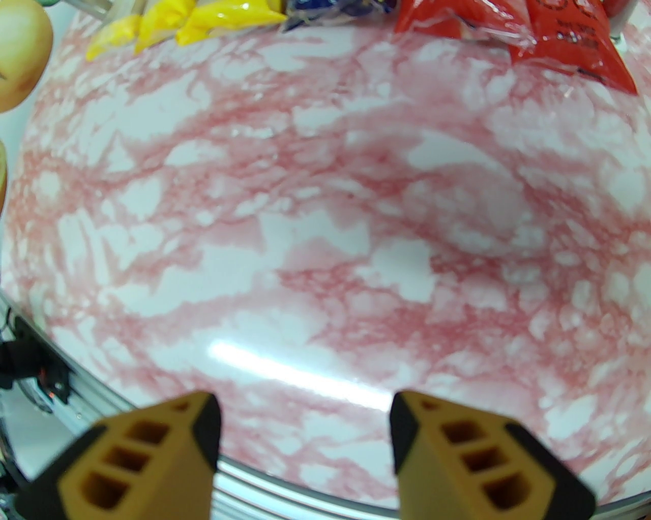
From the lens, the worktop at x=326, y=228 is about 240 millimeters away.
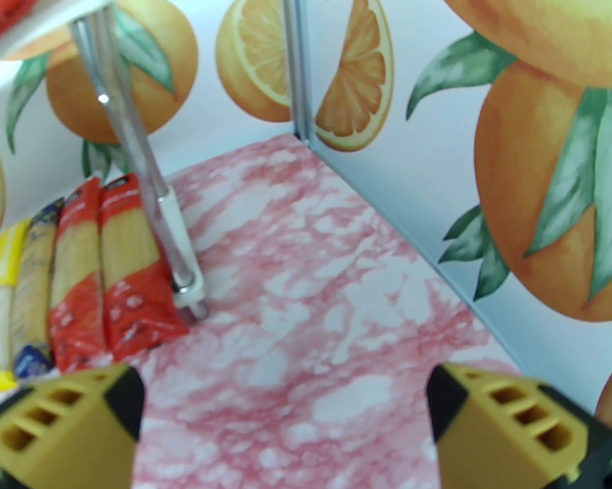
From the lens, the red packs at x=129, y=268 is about 285 millimeters away.
